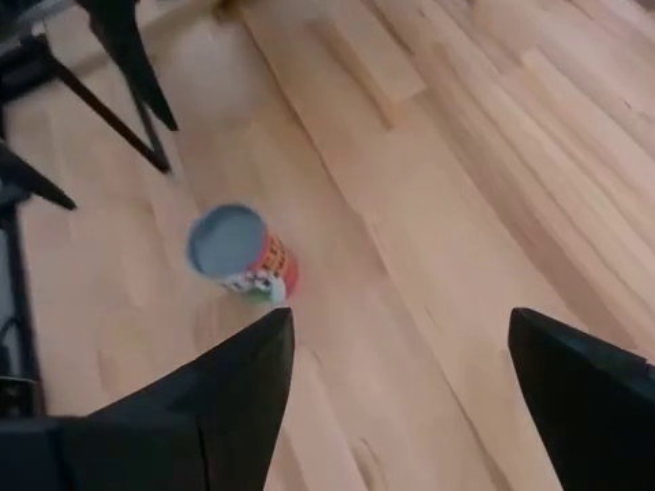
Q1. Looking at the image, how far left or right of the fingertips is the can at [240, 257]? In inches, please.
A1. 4 left

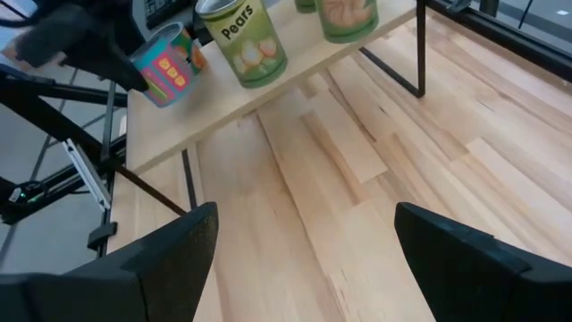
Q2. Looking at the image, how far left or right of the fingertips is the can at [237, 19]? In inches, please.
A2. 2 left

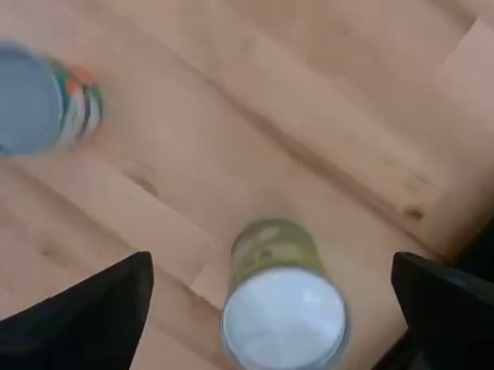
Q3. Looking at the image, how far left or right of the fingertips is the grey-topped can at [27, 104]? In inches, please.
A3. 5 left

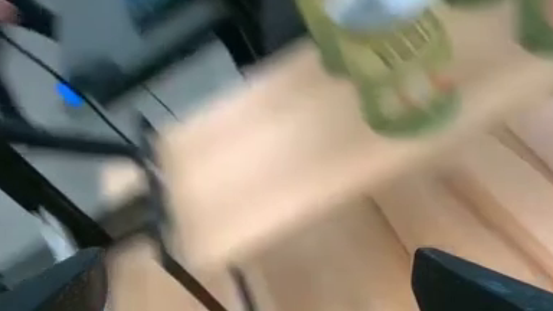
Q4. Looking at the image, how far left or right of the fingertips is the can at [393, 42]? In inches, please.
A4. 4 right

